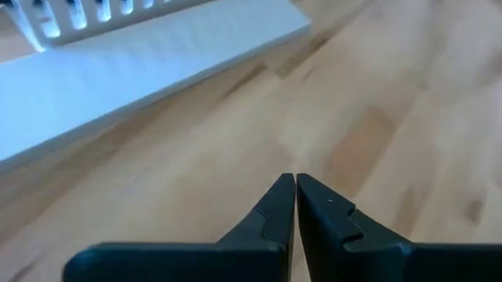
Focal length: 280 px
> what in-plane offset gets the end effector aligned with the white strip at 66,89 in the wrist cam view
12.1 cm left and 2.9 cm up.
> Given the gripper's current pointing direction, how far ahead of the fingertips is the white strip at 66,89?
5.4 cm.
